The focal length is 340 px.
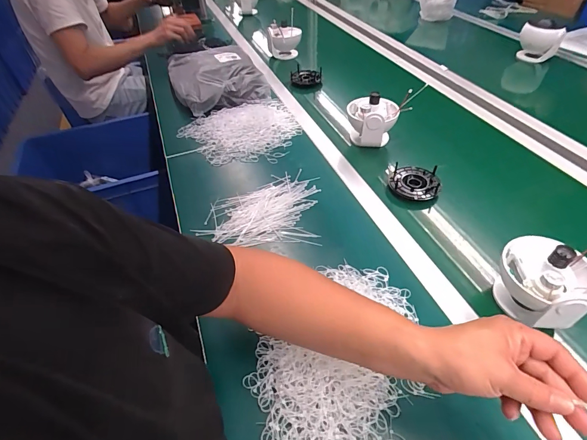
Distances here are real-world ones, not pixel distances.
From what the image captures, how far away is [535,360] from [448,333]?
3.08 inches

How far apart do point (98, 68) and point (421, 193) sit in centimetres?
102.3

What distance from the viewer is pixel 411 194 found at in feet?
2.182

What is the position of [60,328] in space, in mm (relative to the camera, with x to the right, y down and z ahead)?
(-145, 68, 210)

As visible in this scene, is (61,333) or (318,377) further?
(318,377)

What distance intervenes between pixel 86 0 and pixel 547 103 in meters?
1.830

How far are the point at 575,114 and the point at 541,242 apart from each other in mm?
1389

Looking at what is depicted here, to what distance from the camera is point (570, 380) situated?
0.949ft

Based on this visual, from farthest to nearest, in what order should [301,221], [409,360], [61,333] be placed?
1. [301,221]
2. [409,360]
3. [61,333]

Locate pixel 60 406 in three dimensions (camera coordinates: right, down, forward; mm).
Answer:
(-133, 106, 193)

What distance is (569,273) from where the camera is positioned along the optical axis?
44.8 cm

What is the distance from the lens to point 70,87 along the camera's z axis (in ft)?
4.031

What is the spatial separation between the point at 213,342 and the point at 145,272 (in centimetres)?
23.0

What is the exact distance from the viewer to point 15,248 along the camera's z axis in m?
0.207

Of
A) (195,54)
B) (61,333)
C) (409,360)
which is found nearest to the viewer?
(61,333)

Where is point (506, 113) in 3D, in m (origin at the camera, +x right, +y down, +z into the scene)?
(0.559, -0.279, 0.885)

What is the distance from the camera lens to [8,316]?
0.192 metres

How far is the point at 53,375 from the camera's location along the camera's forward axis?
0.196 m

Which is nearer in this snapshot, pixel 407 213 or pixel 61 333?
pixel 61 333

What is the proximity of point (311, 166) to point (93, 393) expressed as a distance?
59.8 cm

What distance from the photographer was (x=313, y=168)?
73.8 centimetres

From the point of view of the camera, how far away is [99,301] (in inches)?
9.41

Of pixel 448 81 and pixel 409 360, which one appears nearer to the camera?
pixel 409 360
